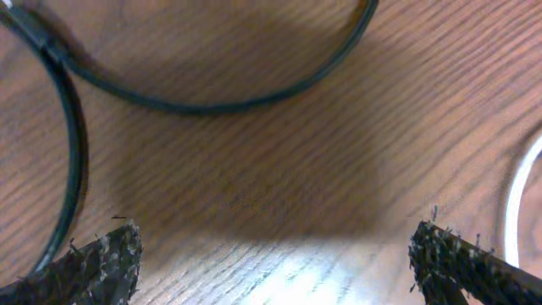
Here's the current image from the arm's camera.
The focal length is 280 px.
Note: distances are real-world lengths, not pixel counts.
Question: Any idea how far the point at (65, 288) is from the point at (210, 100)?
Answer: 7.7 cm

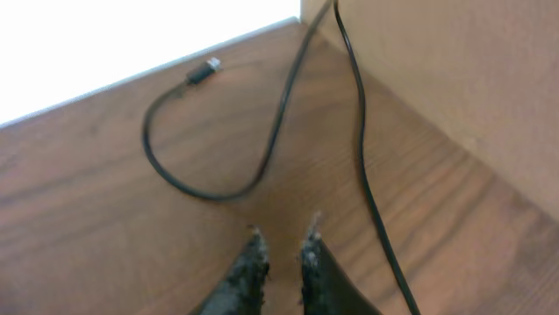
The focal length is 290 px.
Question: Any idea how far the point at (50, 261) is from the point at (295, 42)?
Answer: 32.3 cm

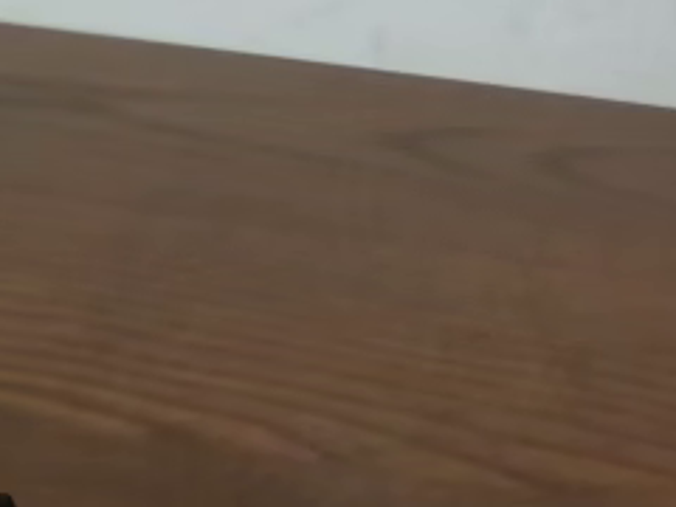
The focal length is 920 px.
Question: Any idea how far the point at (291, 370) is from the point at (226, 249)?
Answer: 8.9 cm

